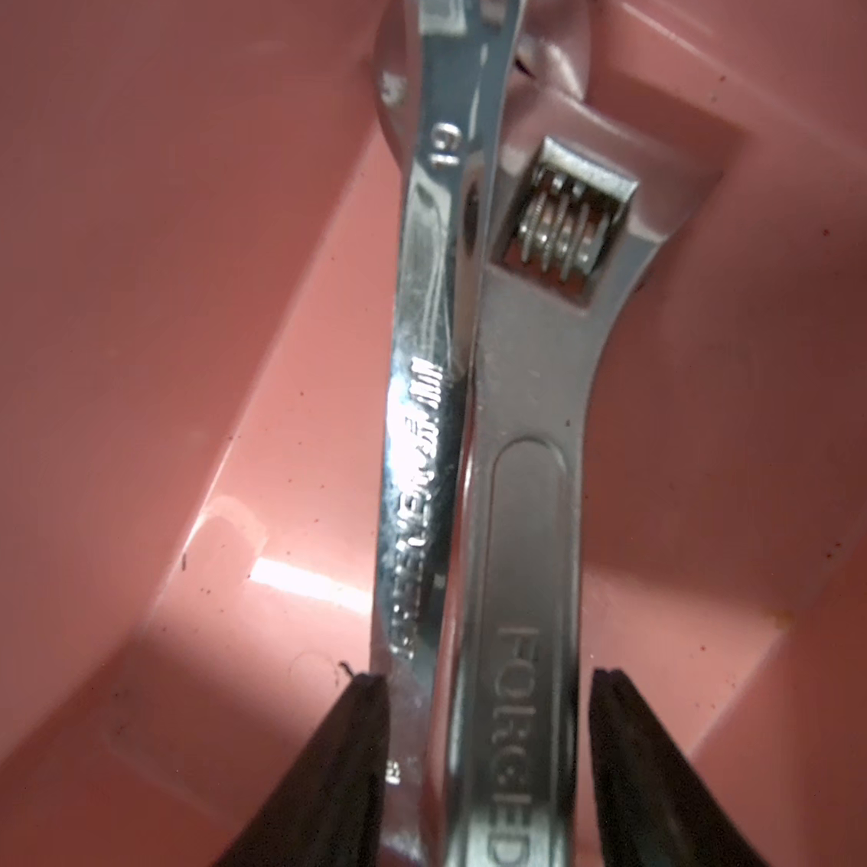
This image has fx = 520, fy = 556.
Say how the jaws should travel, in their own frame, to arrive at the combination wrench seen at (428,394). Left by 1 cm, up by 5 cm, forward by 1 cm.
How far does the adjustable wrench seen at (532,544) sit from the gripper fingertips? Around 3 cm.
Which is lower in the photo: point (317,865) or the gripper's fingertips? Point (317,865).
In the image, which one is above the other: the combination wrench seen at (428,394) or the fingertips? The combination wrench seen at (428,394).
